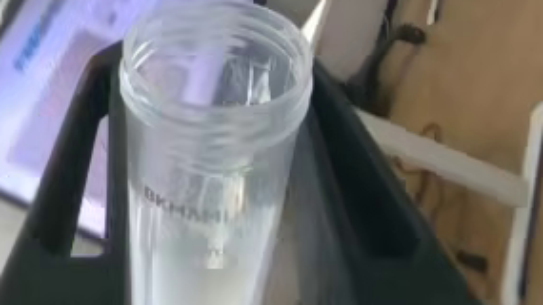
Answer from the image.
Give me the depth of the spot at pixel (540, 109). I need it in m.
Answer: 1.88
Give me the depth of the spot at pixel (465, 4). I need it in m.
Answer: 2.81
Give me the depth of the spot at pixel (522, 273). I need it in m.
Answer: 1.71
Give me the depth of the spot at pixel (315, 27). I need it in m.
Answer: 1.67
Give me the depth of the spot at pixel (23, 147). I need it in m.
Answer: 2.73
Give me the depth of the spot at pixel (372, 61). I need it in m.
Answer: 3.26
